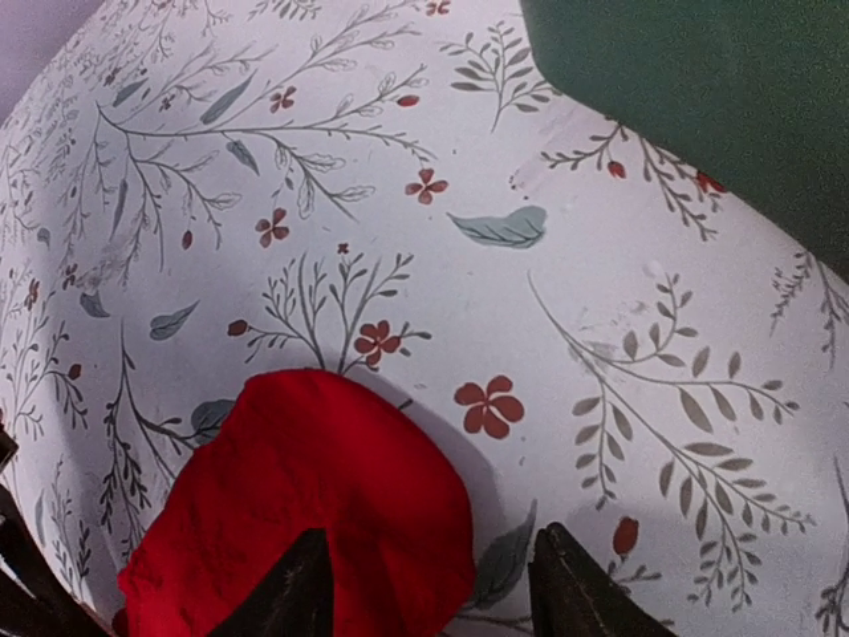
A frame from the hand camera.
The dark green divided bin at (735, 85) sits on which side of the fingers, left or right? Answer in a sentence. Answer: The side of the gripper that the dark green divided bin is on is the right.
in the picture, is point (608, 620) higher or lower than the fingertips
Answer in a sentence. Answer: In the picture, point (608, 620) appears lower than the fingertips.
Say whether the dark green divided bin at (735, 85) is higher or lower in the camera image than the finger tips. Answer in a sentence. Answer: In the camera image, the dark green divided bin at (735, 85) appears higher than the finger tips.
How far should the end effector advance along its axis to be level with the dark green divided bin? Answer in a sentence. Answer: To be level with the dark green divided bin, the gripper must still advance 2.4 centimeters.
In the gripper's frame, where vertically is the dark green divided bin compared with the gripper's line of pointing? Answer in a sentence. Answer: In the eye-in-hand camera, the up/down gap between the gripper's aim and the dark green divided bin is 10.1 centimeters up.
